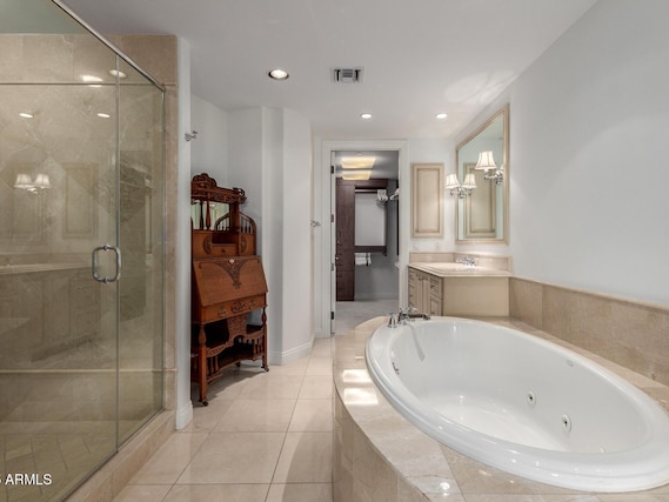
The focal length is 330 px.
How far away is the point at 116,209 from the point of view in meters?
1.64

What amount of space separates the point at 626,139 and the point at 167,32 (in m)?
2.37

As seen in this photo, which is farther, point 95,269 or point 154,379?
point 154,379

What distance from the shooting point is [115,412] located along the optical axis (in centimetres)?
159

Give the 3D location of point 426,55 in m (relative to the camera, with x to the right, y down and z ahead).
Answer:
(0.57, -1.21, 2.03)

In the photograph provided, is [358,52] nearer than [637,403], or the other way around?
[637,403]

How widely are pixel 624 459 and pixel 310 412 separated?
66.1 inches

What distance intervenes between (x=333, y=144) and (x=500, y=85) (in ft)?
5.82

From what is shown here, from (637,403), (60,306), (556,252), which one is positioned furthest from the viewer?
(556,252)

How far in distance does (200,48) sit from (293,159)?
113 cm

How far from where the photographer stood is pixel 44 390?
1384 millimetres

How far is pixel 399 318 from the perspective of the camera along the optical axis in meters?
1.99

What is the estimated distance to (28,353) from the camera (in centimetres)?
134

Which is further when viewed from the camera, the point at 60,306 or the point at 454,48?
the point at 454,48

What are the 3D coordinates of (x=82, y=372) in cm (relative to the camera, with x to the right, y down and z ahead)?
(-111, 54, 150)

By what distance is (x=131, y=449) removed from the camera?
1555 millimetres

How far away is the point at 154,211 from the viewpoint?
1900 mm

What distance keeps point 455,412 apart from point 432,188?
249 cm

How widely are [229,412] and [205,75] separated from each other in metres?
2.28

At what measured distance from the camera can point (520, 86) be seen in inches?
88.5

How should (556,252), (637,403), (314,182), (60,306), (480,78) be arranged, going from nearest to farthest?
1. (637,403)
2. (60,306)
3. (556,252)
4. (480,78)
5. (314,182)

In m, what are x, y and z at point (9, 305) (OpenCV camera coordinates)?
(-1.19, 0.20, 1.26)

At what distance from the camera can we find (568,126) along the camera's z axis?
5.75 feet
